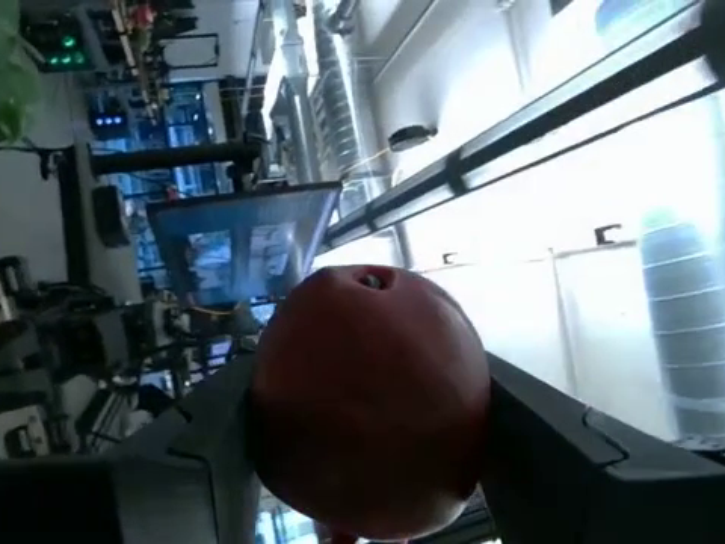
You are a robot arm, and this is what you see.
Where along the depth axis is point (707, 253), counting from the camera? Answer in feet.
5.8
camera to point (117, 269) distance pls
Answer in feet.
3.7
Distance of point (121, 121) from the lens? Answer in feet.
16.9
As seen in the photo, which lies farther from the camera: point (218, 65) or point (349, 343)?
point (218, 65)
